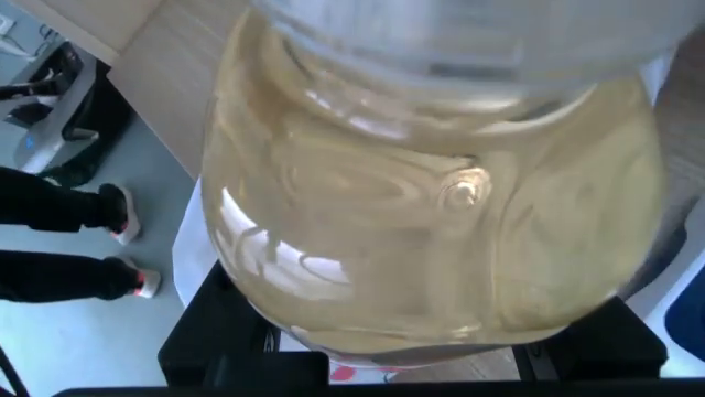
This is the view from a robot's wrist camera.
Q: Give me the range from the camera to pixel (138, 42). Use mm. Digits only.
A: 475
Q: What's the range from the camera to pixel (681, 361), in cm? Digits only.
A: 15.2
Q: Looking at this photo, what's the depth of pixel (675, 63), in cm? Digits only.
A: 23.9
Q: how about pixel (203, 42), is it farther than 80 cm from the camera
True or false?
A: False.
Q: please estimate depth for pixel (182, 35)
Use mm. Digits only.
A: 472
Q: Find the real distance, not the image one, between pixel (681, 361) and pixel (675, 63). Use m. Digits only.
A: 0.197
